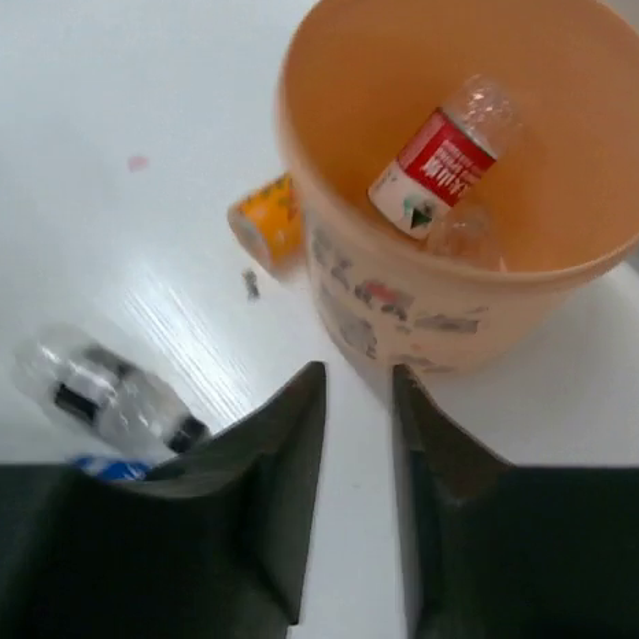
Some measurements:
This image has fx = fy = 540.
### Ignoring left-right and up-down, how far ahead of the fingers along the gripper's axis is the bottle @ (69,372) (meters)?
0.140 meters in the pointing direction.

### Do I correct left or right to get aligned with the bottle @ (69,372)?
It's left for the bottle @ (69,372).

